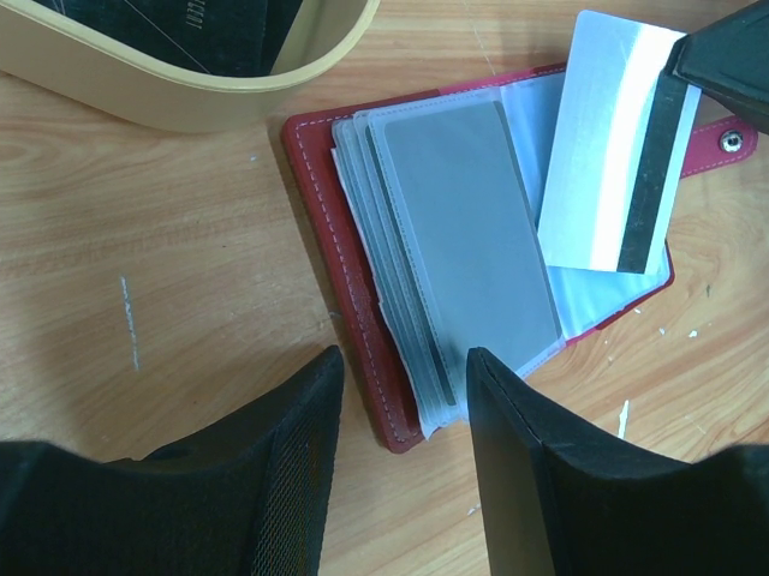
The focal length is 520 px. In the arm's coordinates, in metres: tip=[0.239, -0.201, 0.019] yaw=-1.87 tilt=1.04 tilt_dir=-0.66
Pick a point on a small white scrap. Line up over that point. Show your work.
Small white scrap: at (623, 417)
Where the gripper would land: (402, 357)
Offset right in the picture ~ 0.123 m
Offset up in the picture ~ -0.028 m
Picture right, in the arm's axes = (cos(yaw), sin(yaw)) = (cos(-1.87), sin(-1.87)) = (-0.295, -0.956)
Picture up, in the arm's axes = (-sin(yaw), cos(yaw)) = (0.956, -0.295)
Move = offset right * picture right + offset up * picture up = 0.123 * (-0.295, -0.956) + (-0.028) * (0.956, -0.295) = (-0.063, -0.109) m
Target = tip + move = (0.239, -0.201) + (-0.063, -0.109) = (0.176, -0.310) m
Distance to move = sqrt((-0.063)**2 + (-0.109)**2) = 0.126 m
Lined up to begin with (within 0.02 m)? 0.126 >= 0.02, so no
